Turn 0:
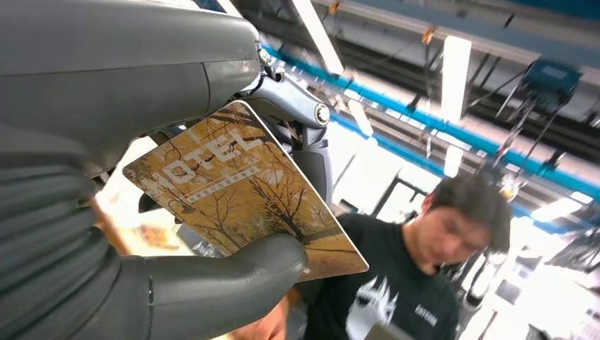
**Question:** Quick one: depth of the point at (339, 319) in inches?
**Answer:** Close to 31.1 inches.

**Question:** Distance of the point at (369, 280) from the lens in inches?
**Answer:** The point at (369, 280) sits about 31.2 inches away.

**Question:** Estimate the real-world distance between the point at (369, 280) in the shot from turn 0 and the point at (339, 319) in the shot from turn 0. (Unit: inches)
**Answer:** Roughly 5.0 inches.

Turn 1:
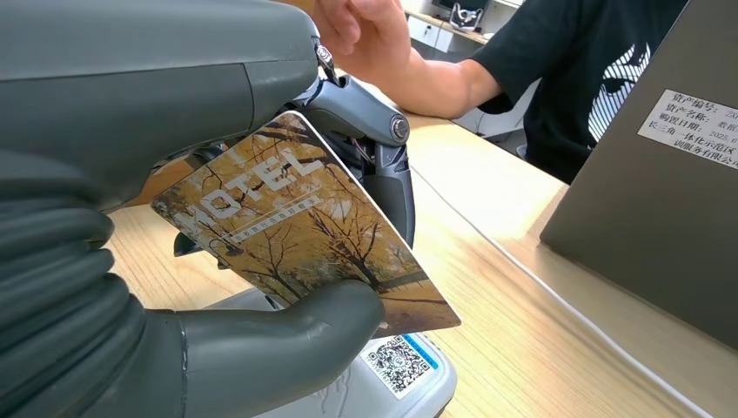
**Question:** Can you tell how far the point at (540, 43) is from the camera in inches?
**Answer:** Estimated at 25.3 inches.

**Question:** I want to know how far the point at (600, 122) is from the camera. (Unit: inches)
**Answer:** Maybe 26.7 inches.

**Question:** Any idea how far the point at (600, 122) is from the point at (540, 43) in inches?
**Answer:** It comes to 7.2 inches.

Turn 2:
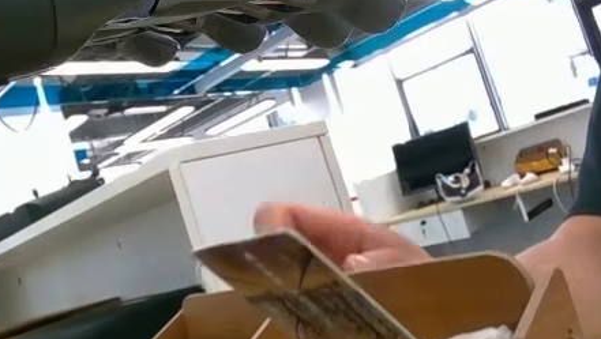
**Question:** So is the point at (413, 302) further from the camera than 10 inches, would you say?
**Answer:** No.

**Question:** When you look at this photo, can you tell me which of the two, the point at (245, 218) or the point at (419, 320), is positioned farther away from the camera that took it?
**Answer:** The more distant is the point at (245, 218).

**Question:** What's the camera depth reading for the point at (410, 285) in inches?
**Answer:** Somewhere near 7.5 inches.

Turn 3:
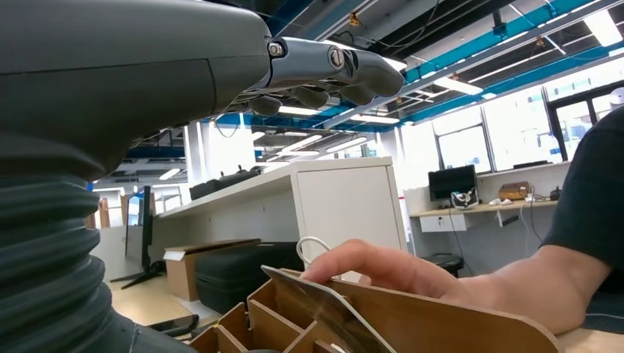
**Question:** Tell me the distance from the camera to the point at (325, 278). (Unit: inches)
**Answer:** Estimated at 7.3 inches.

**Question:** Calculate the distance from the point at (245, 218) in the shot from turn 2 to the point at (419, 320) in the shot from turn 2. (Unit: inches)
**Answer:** About 13.1 inches.

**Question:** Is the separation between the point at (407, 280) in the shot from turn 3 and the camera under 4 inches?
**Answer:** No.

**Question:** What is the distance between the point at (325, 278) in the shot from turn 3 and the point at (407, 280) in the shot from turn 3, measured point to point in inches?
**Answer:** Estimated: 2.6 inches.

